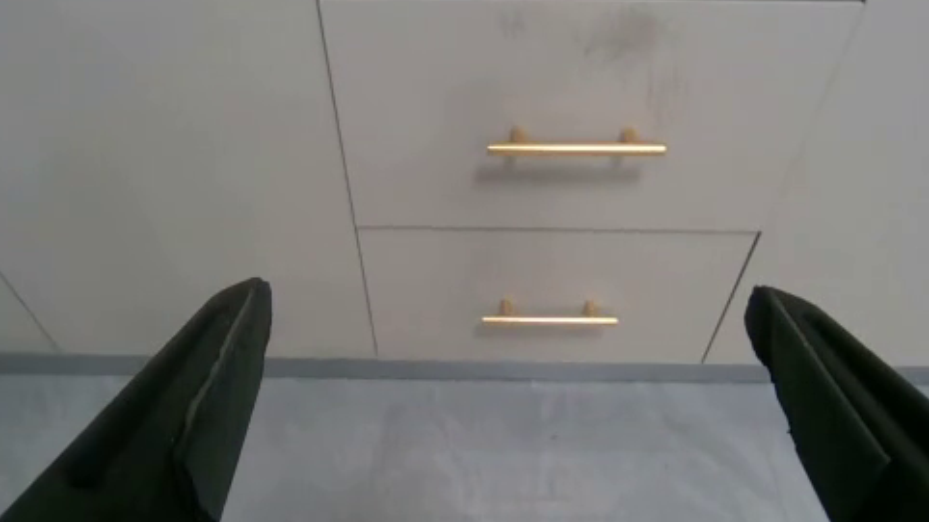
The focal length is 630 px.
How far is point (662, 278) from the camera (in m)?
0.703
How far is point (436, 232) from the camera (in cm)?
64.6
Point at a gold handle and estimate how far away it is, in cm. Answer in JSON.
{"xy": [519, 147], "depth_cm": 55.2}
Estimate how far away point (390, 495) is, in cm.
78.0
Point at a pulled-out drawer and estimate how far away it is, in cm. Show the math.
Position in the image: (583, 295)
Opposite edges: (368, 293), (726, 298)
Apparent size = √((726 − 368)² + (298 − 293)²) = 358 px
Physical size ≈ 41.4 cm
Depth = focal length × physical size ÷ apparent size = 630 × 41.4 ÷ 358 = 72.9 cm
